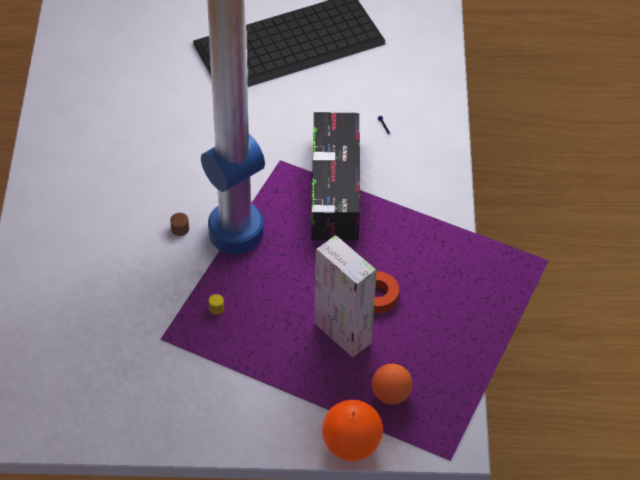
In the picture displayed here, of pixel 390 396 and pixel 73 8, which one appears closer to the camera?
pixel 390 396

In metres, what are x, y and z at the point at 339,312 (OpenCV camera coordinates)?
(0.027, 0.102, 2.119)

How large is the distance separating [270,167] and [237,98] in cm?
36.5

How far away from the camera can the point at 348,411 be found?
202.5cm

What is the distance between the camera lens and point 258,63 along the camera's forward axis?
98.99 inches

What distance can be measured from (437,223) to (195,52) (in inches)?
21.25

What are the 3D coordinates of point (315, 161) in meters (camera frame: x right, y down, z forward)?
(-0.007, -0.121, 2.310)

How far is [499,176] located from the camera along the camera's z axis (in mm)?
3306

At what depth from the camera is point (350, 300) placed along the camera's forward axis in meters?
2.07

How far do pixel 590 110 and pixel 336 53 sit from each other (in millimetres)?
1074

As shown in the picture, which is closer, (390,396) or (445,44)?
(390,396)

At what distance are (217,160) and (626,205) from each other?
1.39 m

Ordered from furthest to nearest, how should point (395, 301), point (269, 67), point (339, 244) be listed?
point (269, 67)
point (395, 301)
point (339, 244)

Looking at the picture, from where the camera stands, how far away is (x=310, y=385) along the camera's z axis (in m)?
2.14

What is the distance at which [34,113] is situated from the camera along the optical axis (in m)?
2.46

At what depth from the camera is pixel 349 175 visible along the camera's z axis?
2.29m

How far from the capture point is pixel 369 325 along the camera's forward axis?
7.024 feet
